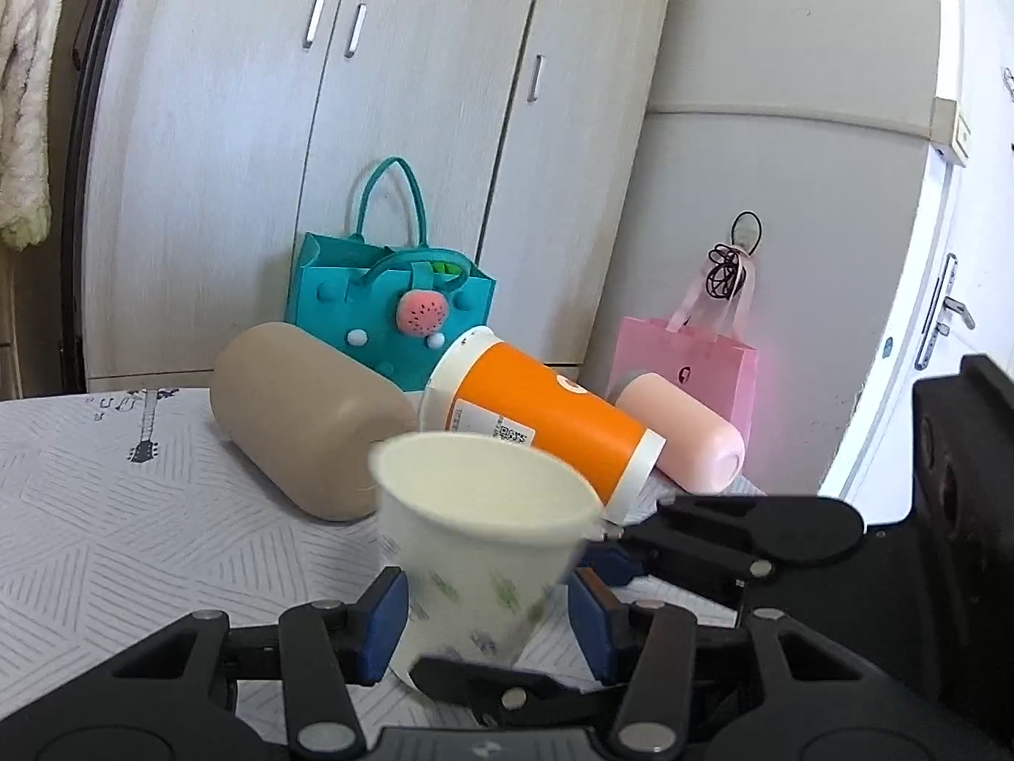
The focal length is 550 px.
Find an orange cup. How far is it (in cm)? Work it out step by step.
Location: (486, 388)
Edges: (435, 369), (650, 473)
Span in the image = sqrt((650 - 435)^2 + (473 - 369)^2) = 239 px
Real span: about 13.7 cm
Depth = focal length * real span / span in the image = 550 * 13.7 / 239 = 31.5 cm
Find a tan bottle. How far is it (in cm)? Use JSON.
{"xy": [303, 410], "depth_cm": 23.7}
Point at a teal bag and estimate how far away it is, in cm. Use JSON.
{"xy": [348, 285], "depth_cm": 69.2}
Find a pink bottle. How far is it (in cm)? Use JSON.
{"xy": [701, 454], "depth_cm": 36.1}
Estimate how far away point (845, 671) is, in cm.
7.0
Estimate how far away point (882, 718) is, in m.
0.05
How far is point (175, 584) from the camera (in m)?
0.20
